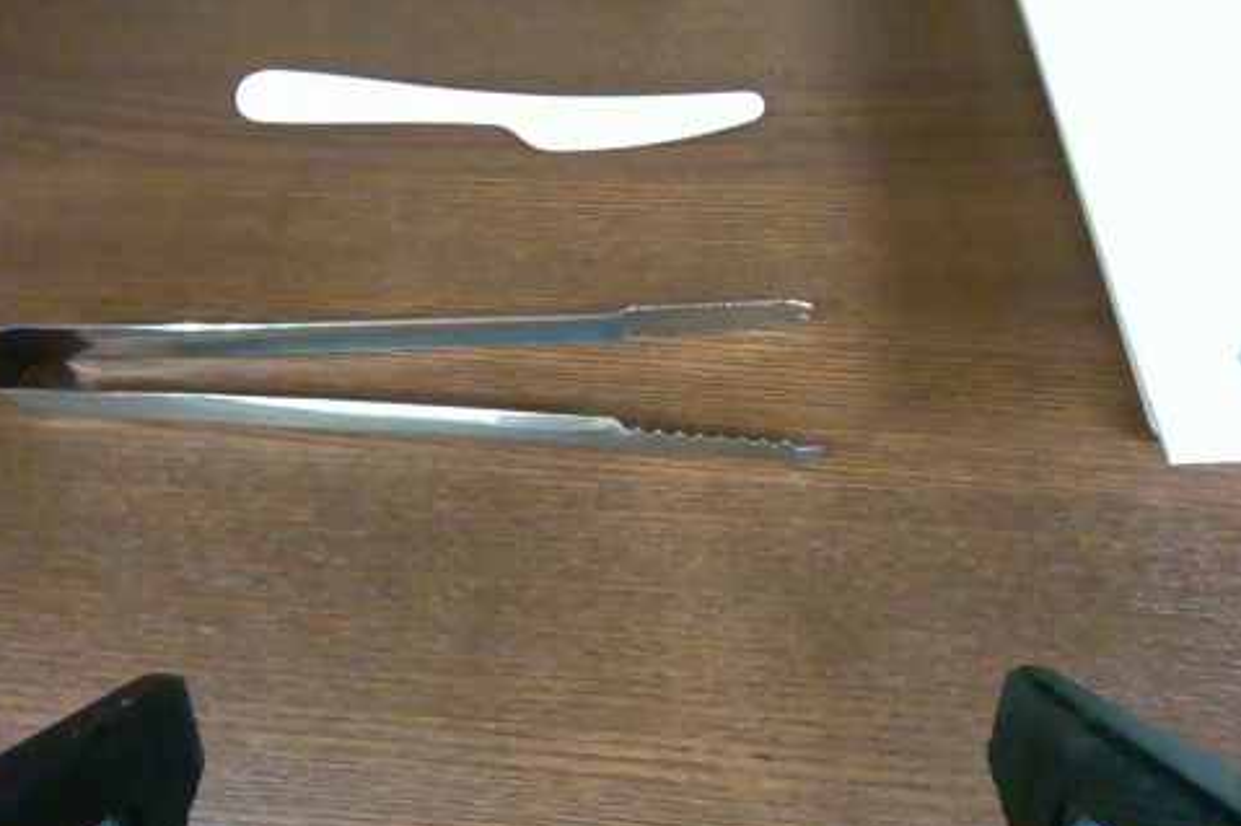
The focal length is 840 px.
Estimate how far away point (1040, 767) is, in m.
0.087
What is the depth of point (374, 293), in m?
0.245
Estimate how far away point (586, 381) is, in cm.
22.4
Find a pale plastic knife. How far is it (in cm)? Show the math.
Position in the image: (296, 97)
Endpoints: (236, 102), (738, 125)
Size in pixels = sqrt((738 - 236)^2 + (125 - 102)^2) = 503 px
Actual size: about 17.1 cm
Depth = focal length * actual size / size in pixels = 840 * 17.1 / 503 = 28.6 cm
